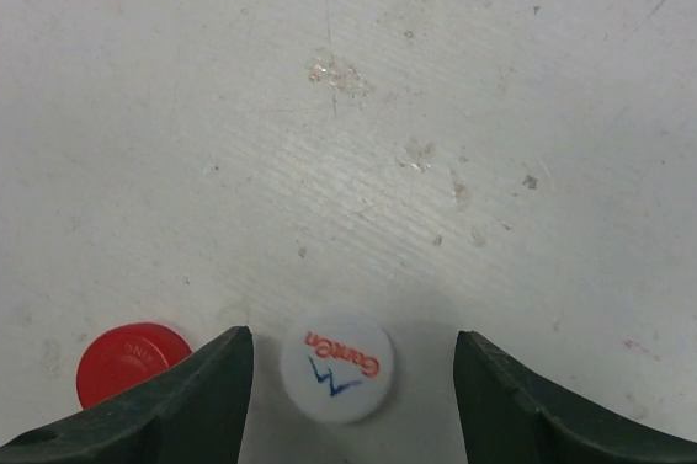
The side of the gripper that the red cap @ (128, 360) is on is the left.
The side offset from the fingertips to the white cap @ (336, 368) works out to 0.4 centimetres to the left.
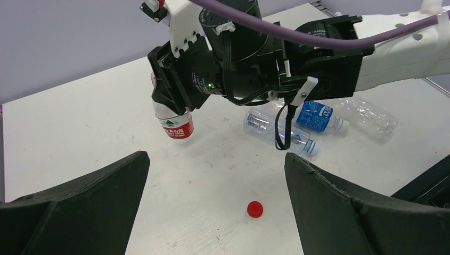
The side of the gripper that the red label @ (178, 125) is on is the left.
